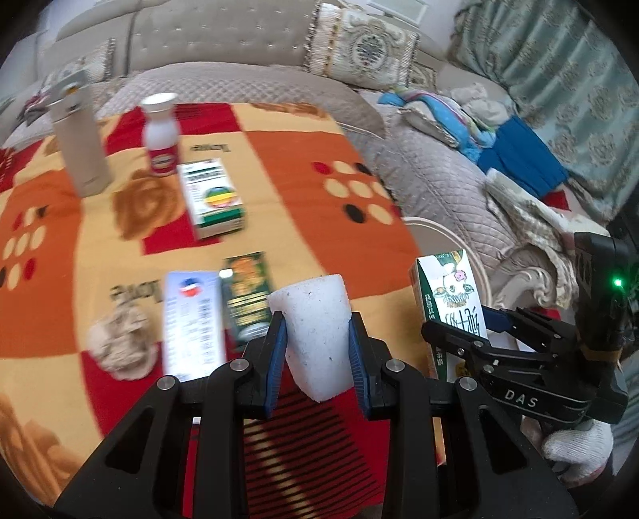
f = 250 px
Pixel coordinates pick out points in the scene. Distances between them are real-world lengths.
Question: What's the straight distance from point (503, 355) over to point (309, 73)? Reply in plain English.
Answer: They're about 1.482 meters apart.

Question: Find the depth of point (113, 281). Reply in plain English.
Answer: That's 0.180 meters.

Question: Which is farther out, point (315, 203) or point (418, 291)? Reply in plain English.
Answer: That's point (315, 203).

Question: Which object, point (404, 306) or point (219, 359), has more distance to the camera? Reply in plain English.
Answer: Point (404, 306) is deeper.

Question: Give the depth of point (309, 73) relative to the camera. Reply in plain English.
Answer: About 1.085 meters from the camera.

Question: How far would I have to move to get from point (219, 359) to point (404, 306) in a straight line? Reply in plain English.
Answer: It comes to 0.192 meters.

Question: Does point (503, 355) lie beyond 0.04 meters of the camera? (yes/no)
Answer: yes

